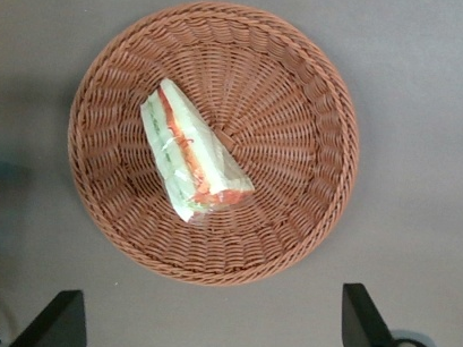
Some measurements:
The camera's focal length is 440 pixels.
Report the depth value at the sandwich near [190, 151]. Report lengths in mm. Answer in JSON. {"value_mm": 399}
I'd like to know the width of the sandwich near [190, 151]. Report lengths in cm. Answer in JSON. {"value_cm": 6}
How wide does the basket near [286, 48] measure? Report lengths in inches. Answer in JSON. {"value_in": 12}
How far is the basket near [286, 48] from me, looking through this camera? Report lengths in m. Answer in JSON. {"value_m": 0.44}
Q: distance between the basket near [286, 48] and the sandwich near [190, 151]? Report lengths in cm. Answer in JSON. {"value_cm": 14}
